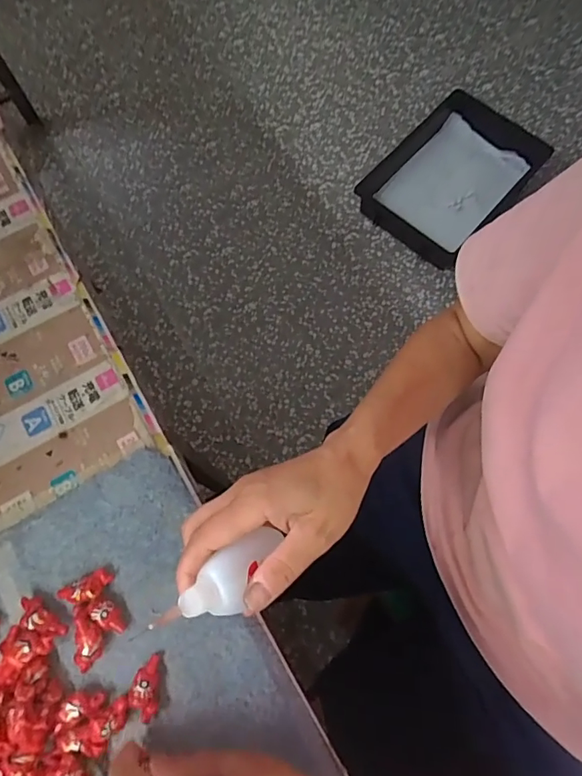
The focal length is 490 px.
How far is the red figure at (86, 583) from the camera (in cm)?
34.3
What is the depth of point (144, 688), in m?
0.32
